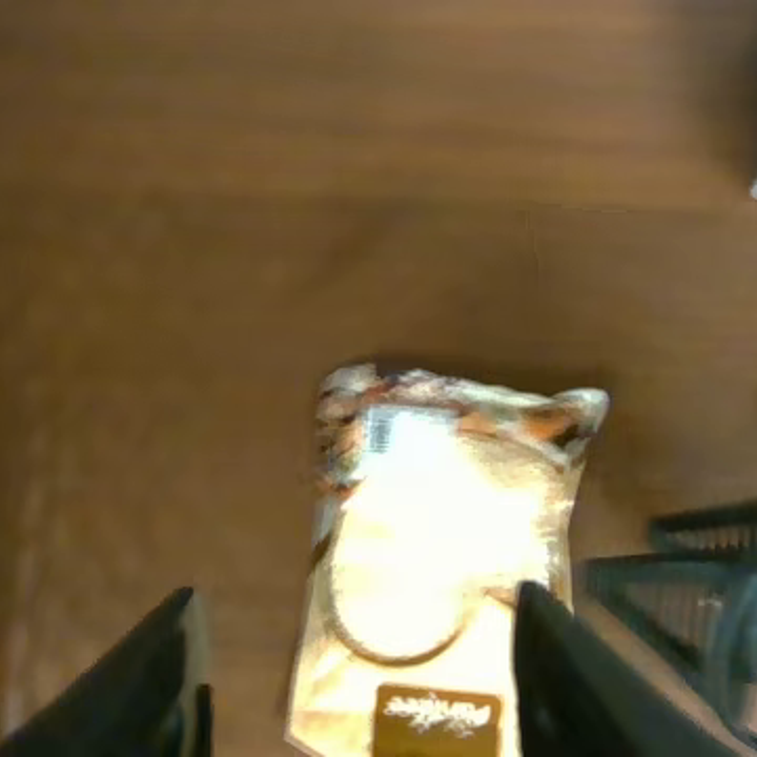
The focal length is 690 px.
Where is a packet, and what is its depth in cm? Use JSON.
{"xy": [453, 453], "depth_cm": 37.4}
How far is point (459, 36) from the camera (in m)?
0.438
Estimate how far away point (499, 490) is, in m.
0.371
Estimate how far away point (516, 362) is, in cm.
40.8
